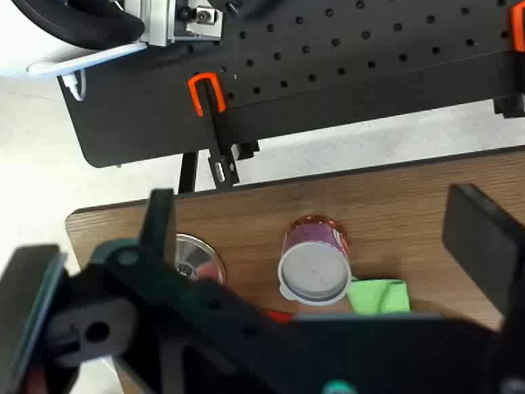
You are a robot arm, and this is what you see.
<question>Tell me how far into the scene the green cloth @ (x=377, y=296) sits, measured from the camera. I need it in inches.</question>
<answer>It's roughly 19.7 in from the lens.</answer>
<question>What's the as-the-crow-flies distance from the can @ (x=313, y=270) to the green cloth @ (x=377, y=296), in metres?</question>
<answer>~0.089 m</answer>
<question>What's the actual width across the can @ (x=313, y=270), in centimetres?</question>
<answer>Approximately 6.1 cm.</answer>
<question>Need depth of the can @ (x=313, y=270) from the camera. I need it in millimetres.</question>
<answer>458 mm.</answer>
